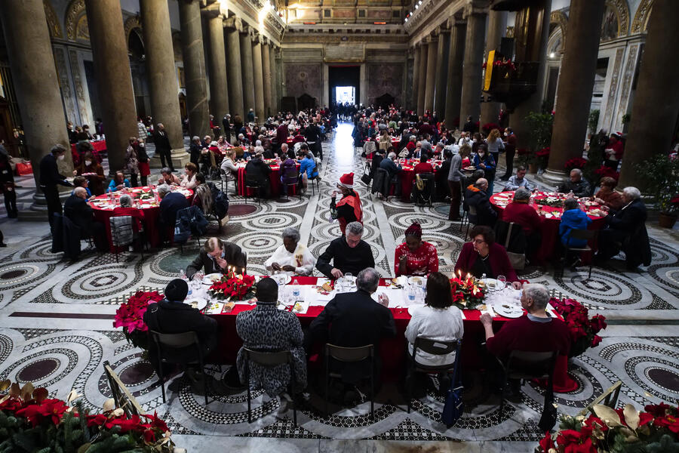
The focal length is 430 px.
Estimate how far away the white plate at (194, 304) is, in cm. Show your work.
Edge pixels: (186, 298), (206, 306)
Physical size ≈ 18.6 cm
Apparent size = √((206 − 186)² + (306 − 298)²) = 22 px
Depth = focal length × physical size ÷ apparent size = 430 × 18.6 ÷ 22 = 363.5 cm
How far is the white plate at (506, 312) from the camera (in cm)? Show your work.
Edge pixels: (493, 308), (523, 313)
Physical size ≈ 25.6 cm
Apparent size = √((523 − 493)² + (313 − 308)²) = 30 px
Depth = focal length × physical size ÷ apparent size = 430 × 25.6 ÷ 30 = 366.9 cm
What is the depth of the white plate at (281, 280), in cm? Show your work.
Edge pixels: (270, 276), (291, 278)
Physical size ≈ 20.0 cm
Apparent size = √((291 − 270)² + (278 − 276)²) = 21 px
Depth = focal length × physical size ÷ apparent size = 430 × 20.0 ÷ 21 = 409.5 cm
